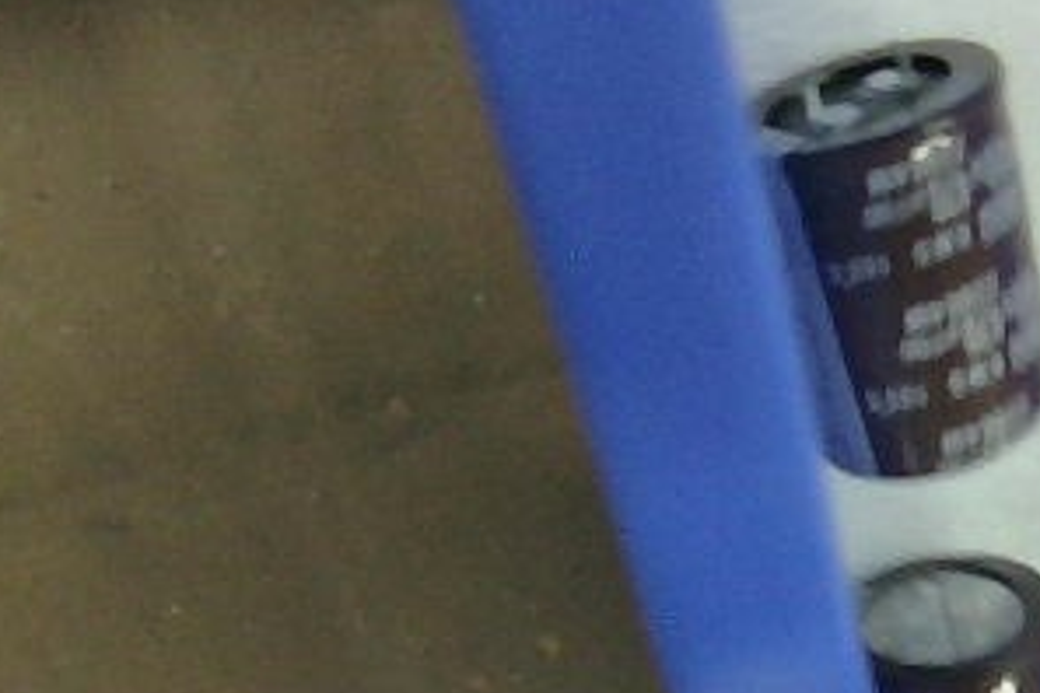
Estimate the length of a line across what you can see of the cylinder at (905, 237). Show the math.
Real size: about 5.5 cm
Opposite edges: (871, 52), (949, 468)
Size in pixels = sqrt((949 - 871)^2 + (468 - 52)^2) = 423 px
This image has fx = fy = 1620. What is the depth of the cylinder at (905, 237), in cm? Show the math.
Distance = focal length * real size / size in pixels = 1620 * 5.5 / 423 = 21.1 cm
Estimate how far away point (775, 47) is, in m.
0.217
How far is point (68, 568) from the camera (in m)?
0.249
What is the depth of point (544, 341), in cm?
24.3
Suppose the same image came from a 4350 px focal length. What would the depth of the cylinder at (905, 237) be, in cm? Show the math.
Distance = focal length * real size / size in pixels = 4350 * 5.5 / 423 = 56.6 cm
